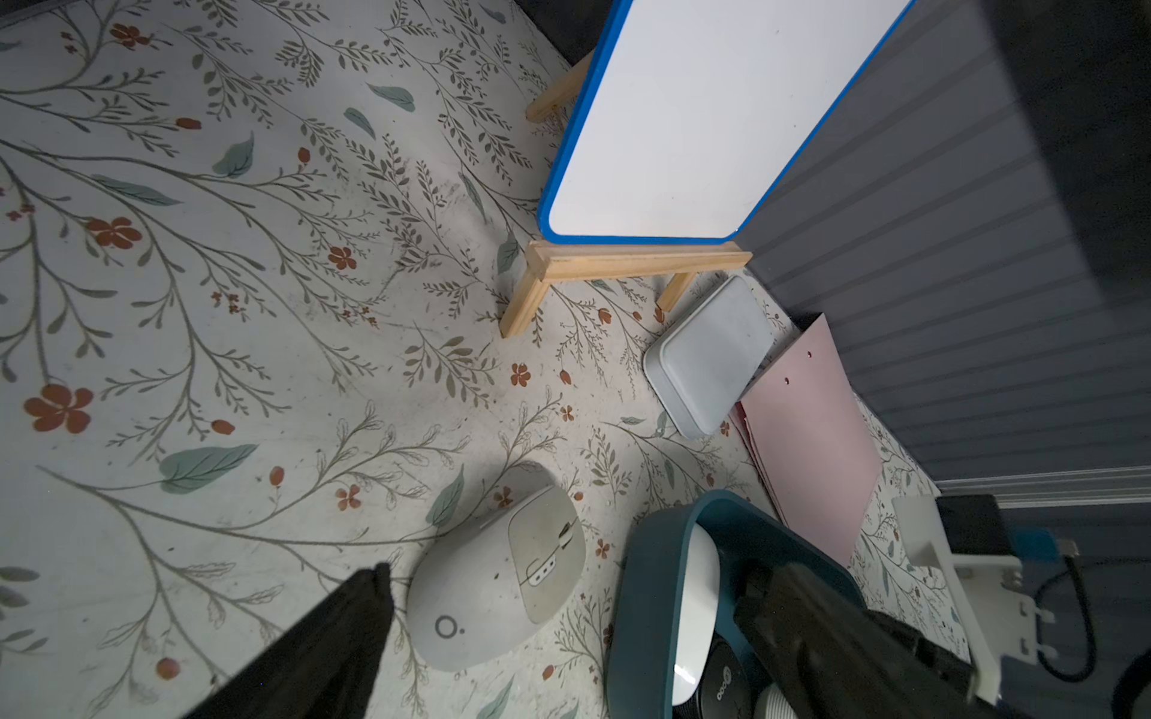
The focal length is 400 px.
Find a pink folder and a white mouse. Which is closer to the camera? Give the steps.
Pink folder: at (809, 438), depth ≈ 48.4 cm
White mouse: at (497, 575), depth ≈ 20.1 cm
Comparison: 20.1 < 48.4
Answer: white mouse
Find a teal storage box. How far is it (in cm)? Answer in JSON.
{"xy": [753, 540], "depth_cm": 33.2}
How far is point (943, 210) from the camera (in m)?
0.453
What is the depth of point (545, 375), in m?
0.300
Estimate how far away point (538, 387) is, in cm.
29.3
